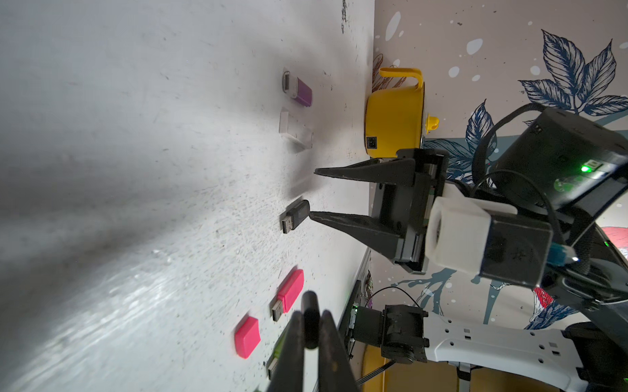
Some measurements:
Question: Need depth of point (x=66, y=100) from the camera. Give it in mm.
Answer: 70

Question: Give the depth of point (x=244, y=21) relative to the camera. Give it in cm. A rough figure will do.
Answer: 14

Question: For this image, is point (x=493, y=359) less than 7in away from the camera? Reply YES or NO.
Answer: NO

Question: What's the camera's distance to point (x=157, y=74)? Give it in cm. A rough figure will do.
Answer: 9

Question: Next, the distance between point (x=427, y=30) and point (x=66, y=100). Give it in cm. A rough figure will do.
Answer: 73

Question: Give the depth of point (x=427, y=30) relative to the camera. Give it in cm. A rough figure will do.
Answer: 58

